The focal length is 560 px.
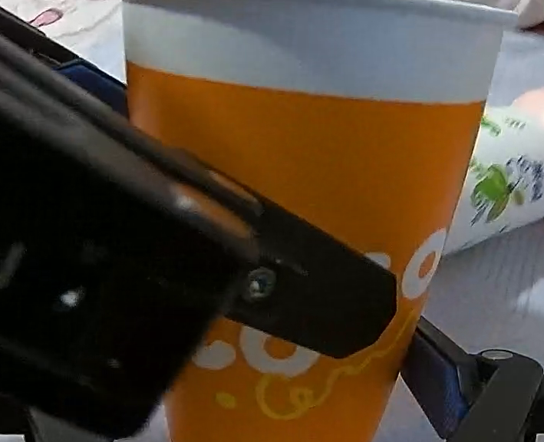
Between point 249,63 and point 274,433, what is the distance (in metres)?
0.071

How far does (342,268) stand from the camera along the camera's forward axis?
7.6 centimetres

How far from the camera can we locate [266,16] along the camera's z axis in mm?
72

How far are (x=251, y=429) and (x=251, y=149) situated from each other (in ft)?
0.191

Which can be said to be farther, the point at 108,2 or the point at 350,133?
the point at 108,2

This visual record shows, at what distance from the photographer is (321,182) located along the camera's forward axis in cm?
8.2

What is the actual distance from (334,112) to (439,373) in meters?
0.057

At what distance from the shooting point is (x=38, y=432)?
0.234 feet

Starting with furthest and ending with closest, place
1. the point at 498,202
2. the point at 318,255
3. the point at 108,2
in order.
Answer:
the point at 108,2 > the point at 498,202 > the point at 318,255

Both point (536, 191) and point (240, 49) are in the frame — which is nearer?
point (240, 49)

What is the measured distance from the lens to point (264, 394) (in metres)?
0.104

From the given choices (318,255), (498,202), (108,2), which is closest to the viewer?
(318,255)

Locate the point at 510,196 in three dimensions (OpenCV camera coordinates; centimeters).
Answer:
(9.5, -0.9, 21.5)

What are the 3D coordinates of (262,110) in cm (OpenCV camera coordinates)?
(-0.1, -1.5, 7.8)

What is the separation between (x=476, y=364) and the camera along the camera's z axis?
0.324ft

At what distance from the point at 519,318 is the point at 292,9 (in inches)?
7.40

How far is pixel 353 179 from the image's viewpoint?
0.082 metres

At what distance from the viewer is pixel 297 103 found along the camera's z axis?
76 millimetres

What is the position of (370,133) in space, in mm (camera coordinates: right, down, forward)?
(14, -12, 79)

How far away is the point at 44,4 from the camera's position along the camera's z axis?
1.649 feet

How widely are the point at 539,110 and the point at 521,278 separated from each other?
7.6cm
